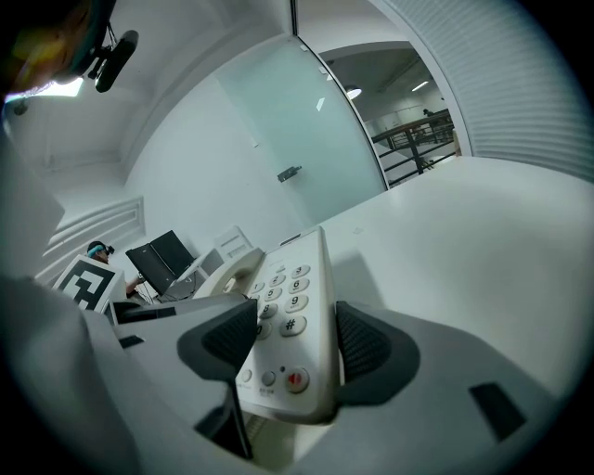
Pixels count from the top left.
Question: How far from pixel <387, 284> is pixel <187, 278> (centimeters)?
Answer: ~152.7 cm.

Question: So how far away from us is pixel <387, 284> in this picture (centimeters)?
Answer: ~17.1 cm.

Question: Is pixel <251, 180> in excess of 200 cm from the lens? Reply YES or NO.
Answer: NO.

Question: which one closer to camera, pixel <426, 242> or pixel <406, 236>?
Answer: Pixel <426, 242>.

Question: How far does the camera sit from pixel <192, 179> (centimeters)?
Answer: ~126.0 cm.

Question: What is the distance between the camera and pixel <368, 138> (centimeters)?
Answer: ~103.2 cm.

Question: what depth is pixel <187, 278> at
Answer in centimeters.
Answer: ~108.4 cm.

